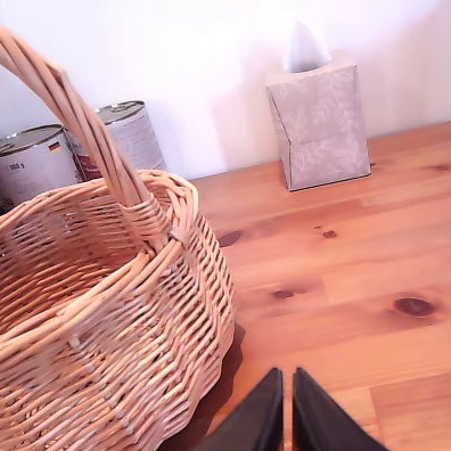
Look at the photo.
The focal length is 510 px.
**need width of the cardboard box at (314,103)
Say it as you would aloud.**
ninety-four millimetres

**Which one is deeper in the image, the woven basket or the cardboard box at (314,103)?**
the cardboard box

